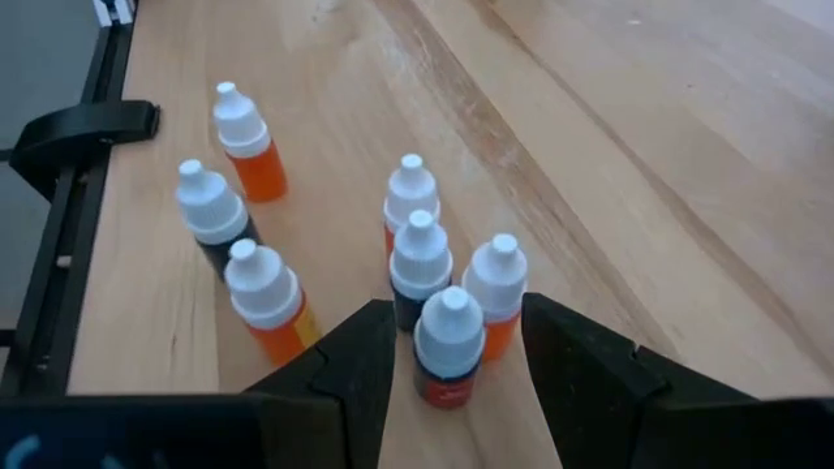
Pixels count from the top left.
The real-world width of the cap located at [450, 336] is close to 1.7 centimetres.
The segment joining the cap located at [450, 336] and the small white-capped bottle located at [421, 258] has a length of 2.2 centimetres.
